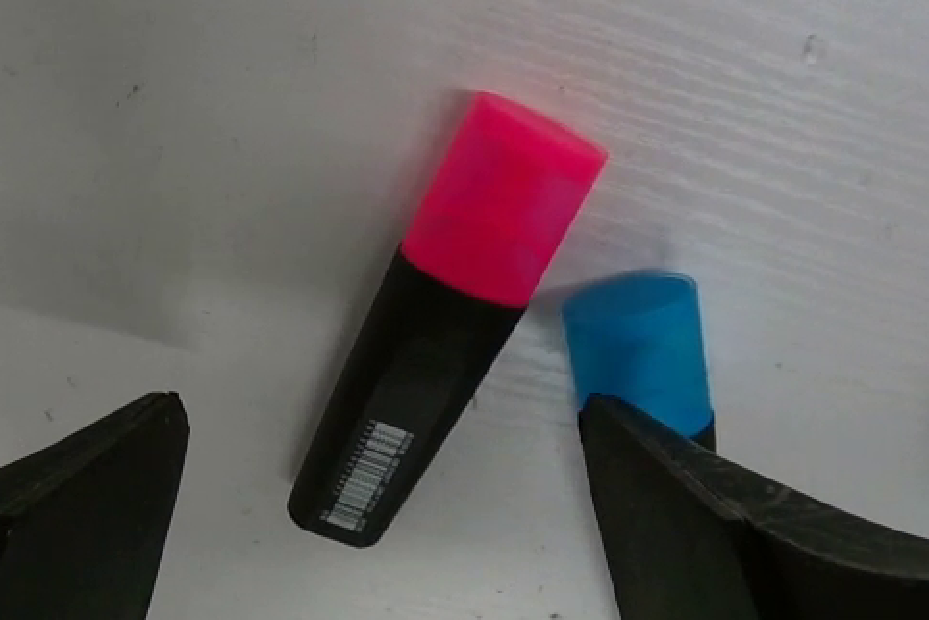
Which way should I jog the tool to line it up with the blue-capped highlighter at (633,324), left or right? The blue-capped highlighter at (633,324)? right.
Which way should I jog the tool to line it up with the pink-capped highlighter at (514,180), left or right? The pink-capped highlighter at (514,180)? right.
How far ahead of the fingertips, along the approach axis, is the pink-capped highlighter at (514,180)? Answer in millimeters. The pink-capped highlighter at (514,180) is 18 mm ahead.
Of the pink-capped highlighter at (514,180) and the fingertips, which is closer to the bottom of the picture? The fingertips are closer to the bottom edge than the pink-capped highlighter at (514,180).
